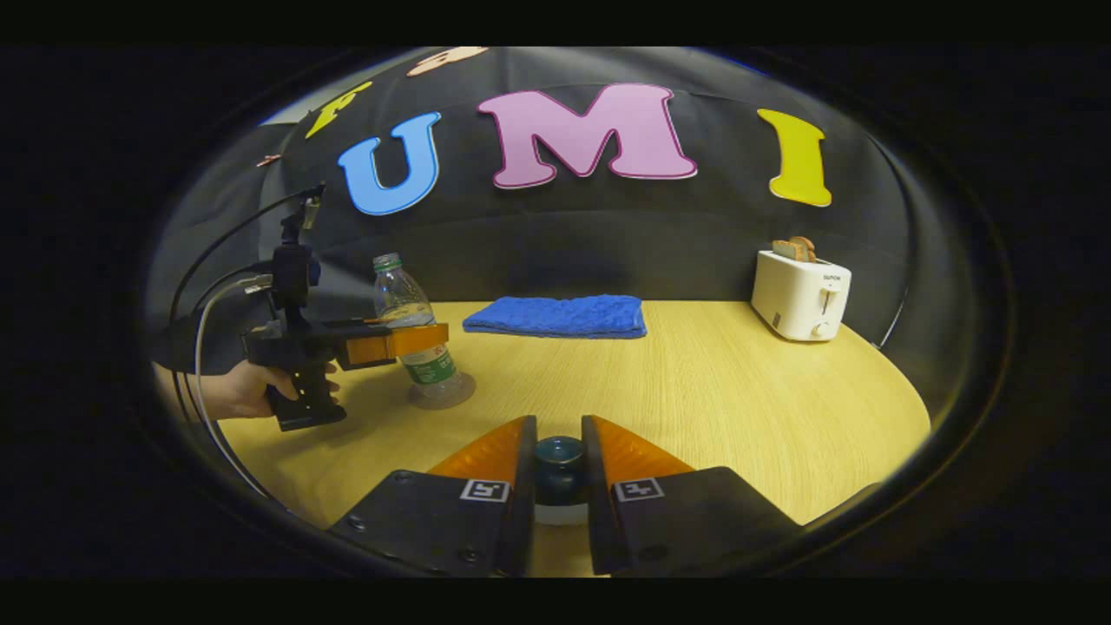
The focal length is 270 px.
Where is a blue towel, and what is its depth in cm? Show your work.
Location: (603, 315)
Endpoints: (470, 316), (642, 316)
Span in the image = 642 − 470 = 172 px
Real span ≈ 33.3 cm
Depth = focal length × real span ÷ span in the image = 270 × 33.3 ÷ 172 = 52.3 cm
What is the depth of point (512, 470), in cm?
8.7
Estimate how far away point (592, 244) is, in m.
0.486
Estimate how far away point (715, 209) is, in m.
0.368
